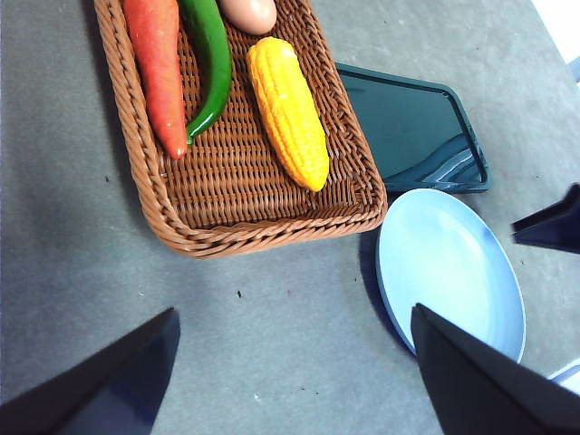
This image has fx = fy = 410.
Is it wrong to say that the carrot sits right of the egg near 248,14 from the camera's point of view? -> Yes.
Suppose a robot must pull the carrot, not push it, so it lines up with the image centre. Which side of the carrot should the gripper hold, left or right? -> Right.
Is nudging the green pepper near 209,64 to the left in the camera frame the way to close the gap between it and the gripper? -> No.
